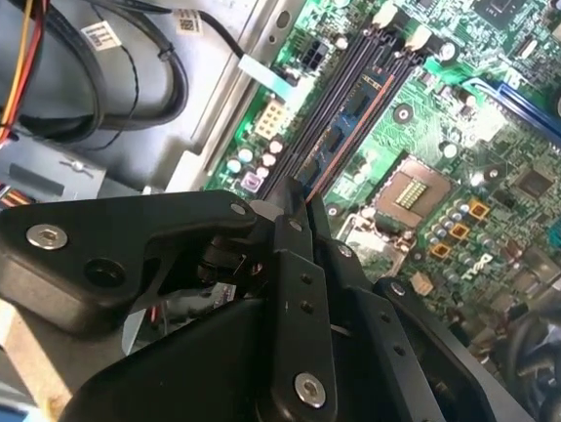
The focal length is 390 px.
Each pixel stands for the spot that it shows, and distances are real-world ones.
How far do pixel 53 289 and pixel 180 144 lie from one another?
7.57 inches

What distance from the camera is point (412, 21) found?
7.38 inches

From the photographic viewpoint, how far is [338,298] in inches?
4.03

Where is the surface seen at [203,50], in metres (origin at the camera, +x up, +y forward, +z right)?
(0.091, 0.219, -0.044)

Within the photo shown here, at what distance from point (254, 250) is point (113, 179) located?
0.585 ft

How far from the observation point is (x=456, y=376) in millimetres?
90

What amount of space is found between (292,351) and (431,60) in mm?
196

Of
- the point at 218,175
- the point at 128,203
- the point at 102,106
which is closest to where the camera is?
the point at 128,203

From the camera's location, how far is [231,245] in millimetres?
107

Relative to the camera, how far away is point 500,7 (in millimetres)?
198

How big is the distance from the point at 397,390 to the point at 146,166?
0.221m

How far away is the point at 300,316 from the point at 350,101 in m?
0.164

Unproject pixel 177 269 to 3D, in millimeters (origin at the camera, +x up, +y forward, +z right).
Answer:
(-15, 101, -27)

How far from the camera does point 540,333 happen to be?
233mm

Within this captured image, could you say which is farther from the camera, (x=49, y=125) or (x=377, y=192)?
(x=377, y=192)

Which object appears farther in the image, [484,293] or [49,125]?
[484,293]

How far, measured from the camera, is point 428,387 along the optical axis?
0.240 feet

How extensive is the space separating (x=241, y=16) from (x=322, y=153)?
0.088 meters

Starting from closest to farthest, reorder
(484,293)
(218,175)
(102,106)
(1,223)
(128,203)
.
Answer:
(1,223) < (128,203) < (102,106) < (218,175) < (484,293)

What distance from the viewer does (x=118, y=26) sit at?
20.9 centimetres

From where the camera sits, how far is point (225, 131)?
237 millimetres

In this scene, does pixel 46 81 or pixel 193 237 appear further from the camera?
pixel 46 81

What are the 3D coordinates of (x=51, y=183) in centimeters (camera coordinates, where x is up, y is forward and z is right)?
(1.4, 19.5, -11.6)
